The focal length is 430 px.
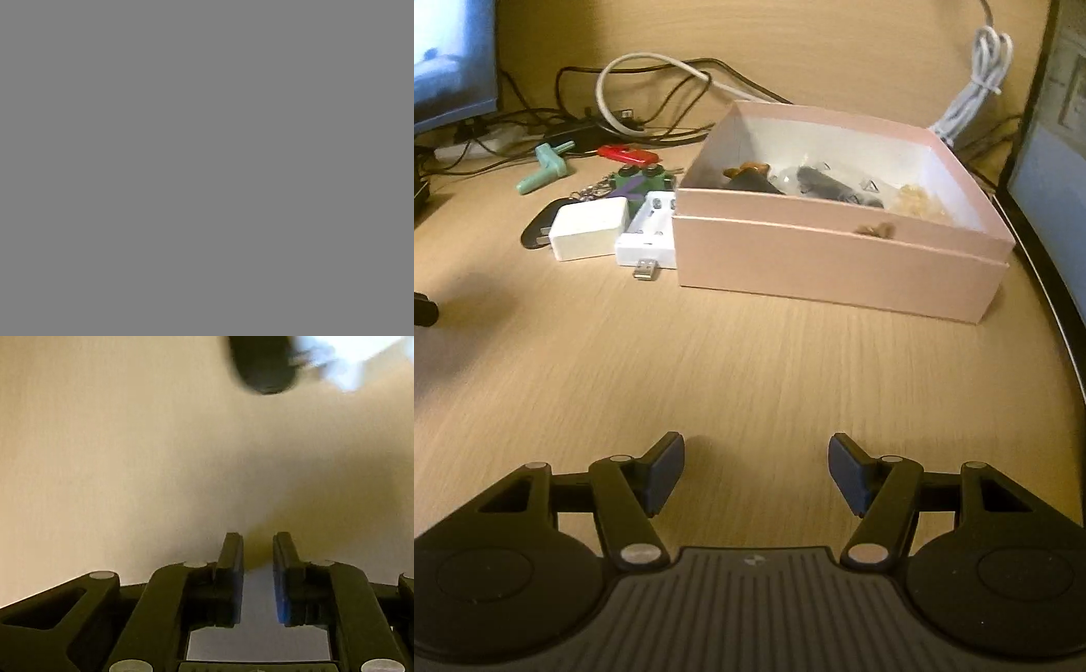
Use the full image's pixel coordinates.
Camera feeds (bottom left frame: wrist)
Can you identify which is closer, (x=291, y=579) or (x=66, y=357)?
(x=291, y=579)

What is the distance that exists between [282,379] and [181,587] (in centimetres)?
14.5

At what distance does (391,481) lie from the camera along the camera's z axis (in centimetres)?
17.7

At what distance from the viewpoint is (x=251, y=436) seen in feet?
0.65

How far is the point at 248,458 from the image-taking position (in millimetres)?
192

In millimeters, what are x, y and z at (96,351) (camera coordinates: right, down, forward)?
(-69, -90, 241)

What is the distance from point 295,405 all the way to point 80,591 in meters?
0.15

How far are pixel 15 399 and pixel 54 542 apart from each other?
0.331 ft

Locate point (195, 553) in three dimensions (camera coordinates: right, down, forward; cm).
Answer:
(-0.5, 2.0, 17.3)

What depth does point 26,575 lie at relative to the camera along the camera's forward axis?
175mm

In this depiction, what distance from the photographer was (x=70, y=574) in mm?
173

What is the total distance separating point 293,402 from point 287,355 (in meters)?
0.03

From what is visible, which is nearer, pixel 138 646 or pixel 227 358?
pixel 138 646

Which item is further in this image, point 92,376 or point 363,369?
point 92,376

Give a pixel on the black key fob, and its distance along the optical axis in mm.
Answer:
(259, 350), 208 mm

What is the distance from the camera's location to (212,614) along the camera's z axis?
0.10 m

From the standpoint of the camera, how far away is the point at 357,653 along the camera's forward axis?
6.5cm

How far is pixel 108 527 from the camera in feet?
0.60
